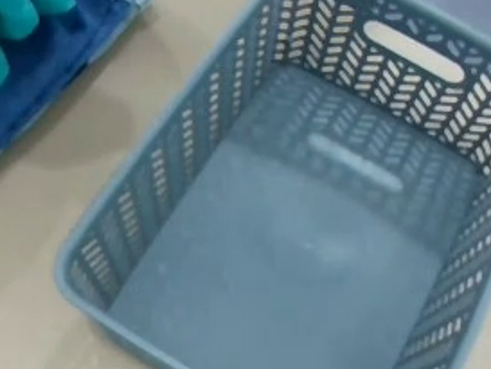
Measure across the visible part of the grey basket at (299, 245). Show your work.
Actual size ≈ 22.2 cm
Opposite edges: (166, 114), (490, 300)
Size in pixels = √((490 - 166)² + (300 - 114)²) = 374 px
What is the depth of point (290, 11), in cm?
48.7
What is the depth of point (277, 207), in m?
0.50
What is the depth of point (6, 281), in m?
0.47
